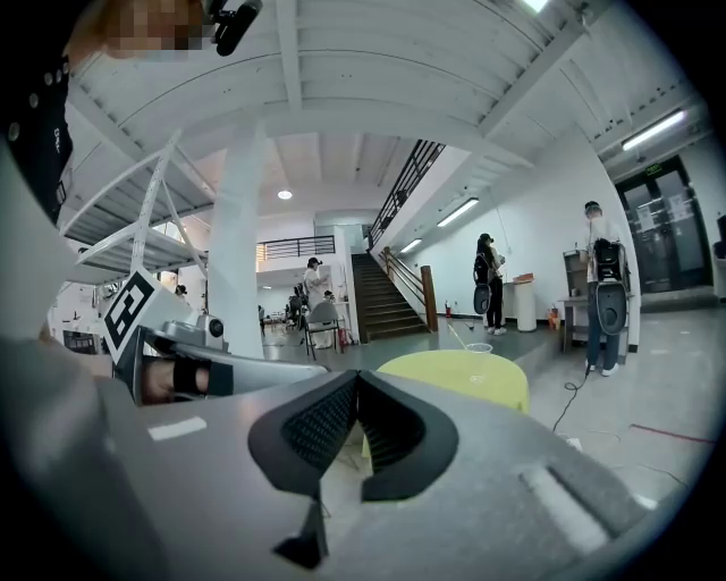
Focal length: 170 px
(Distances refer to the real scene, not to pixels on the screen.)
How far off is point [337, 215] from point [459, 208]?
Answer:
About 5.74 meters.
How far off is point [329, 336] from point [279, 170]?
Answer:
About 6.69 meters.
How far off is point [305, 193] from point [326, 153]?
Answer:
About 2.10 meters.
I'm trying to tell which is farther from the camera, point [329, 336] or point [326, 153].
Answer:
Point [326, 153].
Estimate the camera's range to point [279, 170].
Answer:
About 5.66 meters.
Need the closer of point [459, 208] and point [242, 244] to the camera.
Answer:
Point [242, 244].
Distance of point [305, 193] from the lens?
Answer:
About 6.87 meters.
